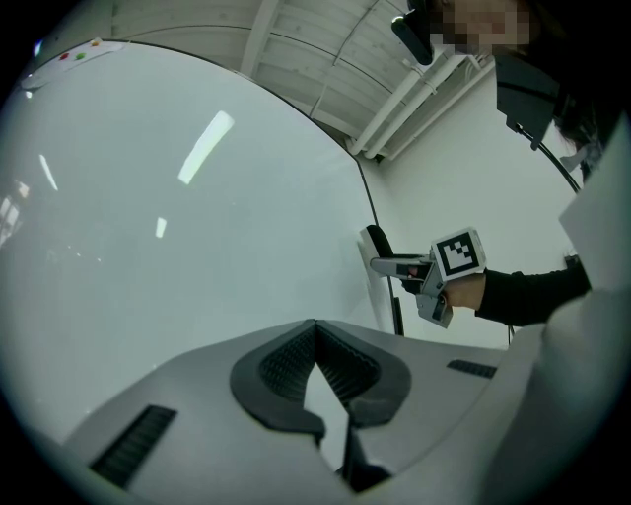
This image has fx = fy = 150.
| the spot at pixel (248, 158) distance from viewpoint | 20.4 centimetres |
| the spot at pixel (445, 228) distance from the eraser at (375, 243) | 114.8 centimetres |
| viewer distance to the eraser at (375, 243) | 29.4 centimetres |
| depth at the spot at pixel (445, 228) | 95.9 centimetres |
| distance from camera to the spot at pixel (388, 269) | 24.9 centimetres |
